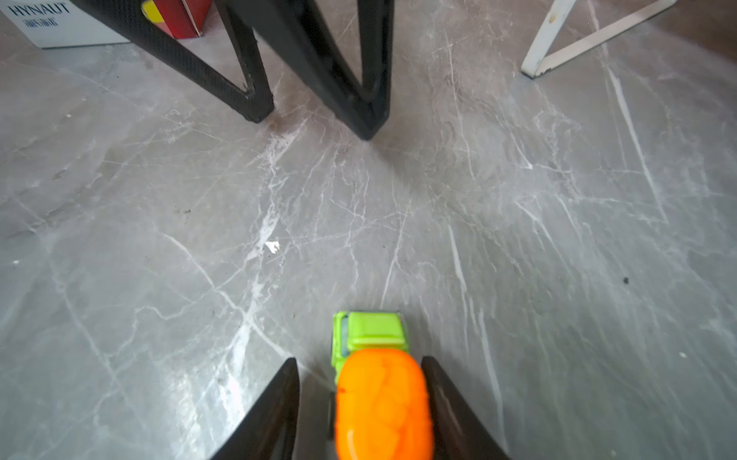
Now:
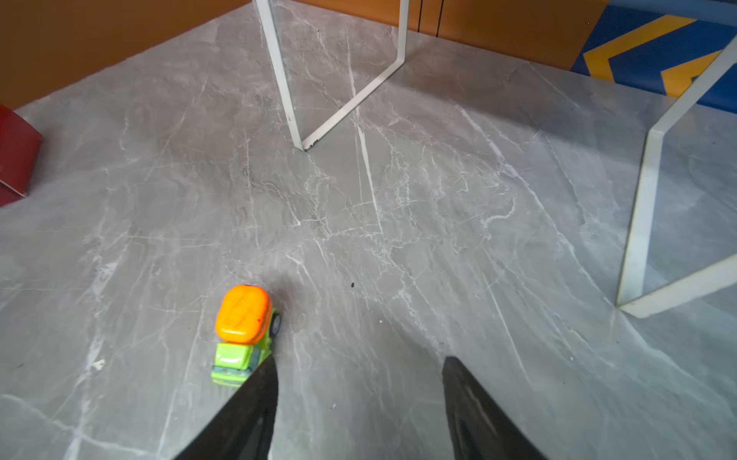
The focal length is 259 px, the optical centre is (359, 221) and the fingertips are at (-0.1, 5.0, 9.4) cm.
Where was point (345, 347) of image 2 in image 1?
[623, 370]
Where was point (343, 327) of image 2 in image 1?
[617, 338]
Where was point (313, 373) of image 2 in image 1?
[572, 386]
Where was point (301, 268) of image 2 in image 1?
[540, 227]
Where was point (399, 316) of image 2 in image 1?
[716, 359]
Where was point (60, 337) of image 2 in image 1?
[231, 197]
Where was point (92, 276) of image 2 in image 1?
[266, 141]
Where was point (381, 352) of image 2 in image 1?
[690, 405]
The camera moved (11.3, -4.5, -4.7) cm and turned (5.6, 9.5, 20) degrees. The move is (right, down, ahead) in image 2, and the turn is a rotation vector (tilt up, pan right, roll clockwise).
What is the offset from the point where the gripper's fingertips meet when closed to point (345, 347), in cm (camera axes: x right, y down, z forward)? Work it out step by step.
In image 1: (623, 370)
Lens distortion: small
With the camera's turn undone = (623, 370) rotated by (-5.6, -9.5, -20) degrees = (589, 295)
Shift in x = 589 - 345 = 244 px
Pixels from centre = 589 - 359 = 230 px
Depth = (focal length * move right - pixels from centre * move ahead) / shift = (259 * 11.3 - 230 * (-4.7)) / 244 = (2926.7 - (-1081)) / 244 = 4007.7 / 244 = 16.4 cm
Right of the camera ≈ -0.9 cm
Down from the camera ≈ 7.5 cm
From the fingertips = (right, down, depth) - fingertips = (-0.9, 7.5, 16.4) - (-0.1, 5.0, 9.4) = (-0.8, 2.5, 7.0) cm
Would closing now pinch that exact spot? no
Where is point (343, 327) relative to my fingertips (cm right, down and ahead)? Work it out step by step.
In image 1: (617, 338)
Lens distortion: small
With the camera's turn undone = (617, 338) rotated by (-5.6, -9.5, -20) degrees = (574, 270)
Shift in x = 574 - 343 = 231 px
Pixels from centre = 574 - 359 = 215 px
Depth = (focal length * move right - pixels from centre * move ahead) / shift = (259 * 11.3 - 215 * (-4.7)) / 231 = (2926.7 - (-1010.5)) / 231 = 3937.2 / 231 = 17.0 cm
Right of the camera ≈ -1.1 cm
Down from the camera ≈ 6.6 cm
From the fingertips = (right, down, depth) - fingertips = (-1.1, 6.6, 17.0) - (-0.1, 5.0, 9.4) = (-1.0, 1.6, 7.6) cm
Would closing now pinch that exact spot? no
